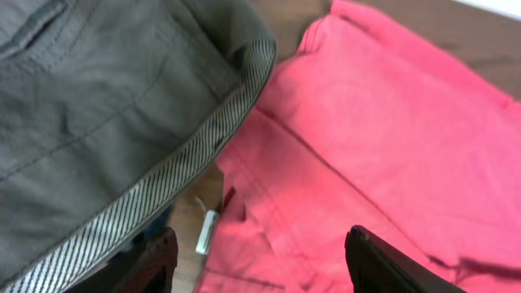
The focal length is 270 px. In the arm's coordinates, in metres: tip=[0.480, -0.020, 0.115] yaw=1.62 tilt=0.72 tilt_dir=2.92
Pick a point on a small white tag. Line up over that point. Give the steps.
Small white tag: pixel (212, 215)
Spot straight below the gripper: (226, 223)
Error right in the picture ≈ -0.011 m
Error up in the picture ≈ 0.007 m
Picture right, in the arm's axes = (cos(yaw), sin(yaw)) = (cos(1.62), sin(1.62)) = (-0.049, 0.999)
Picture up, in the arm's axes = (-sin(yaw), cos(yaw)) = (-0.999, -0.049)
Move = error right · picture right + error up · picture up = -0.011 · (-0.049, 0.999) + 0.007 · (-0.999, -0.049) = (-0.006, -0.011) m
Target = tip + move = (0.480, -0.020) + (-0.006, -0.011) = (0.474, -0.031) m
Length of the move = √((-0.006)² + (-0.011)²) = 0.013 m
Already lined up (within 0.02 m)? 0.013 < 0.02, so yes
